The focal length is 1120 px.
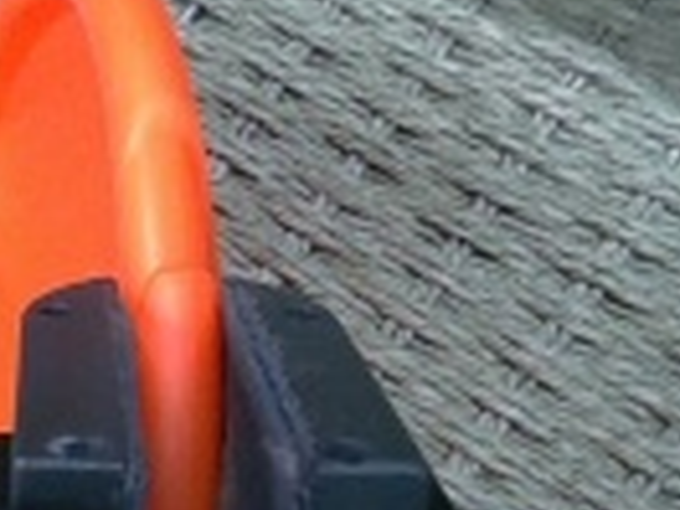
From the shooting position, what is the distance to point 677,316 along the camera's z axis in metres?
0.234

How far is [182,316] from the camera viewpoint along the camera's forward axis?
0.092 metres

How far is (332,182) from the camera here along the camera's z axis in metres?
0.241

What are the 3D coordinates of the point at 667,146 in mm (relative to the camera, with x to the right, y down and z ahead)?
(62, -21, 243)

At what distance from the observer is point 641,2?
0.252m

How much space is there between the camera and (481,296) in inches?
9.21

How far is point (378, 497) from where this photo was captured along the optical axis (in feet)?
0.246

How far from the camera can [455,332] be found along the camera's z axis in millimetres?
232

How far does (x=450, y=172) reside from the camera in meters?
0.241

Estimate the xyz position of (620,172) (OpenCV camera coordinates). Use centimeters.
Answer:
(5.3, -1.6, 24.1)

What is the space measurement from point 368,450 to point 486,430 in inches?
6.02

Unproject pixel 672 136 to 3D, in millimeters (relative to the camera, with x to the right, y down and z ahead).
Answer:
(62, -23, 243)

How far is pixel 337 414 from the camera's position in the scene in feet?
0.266
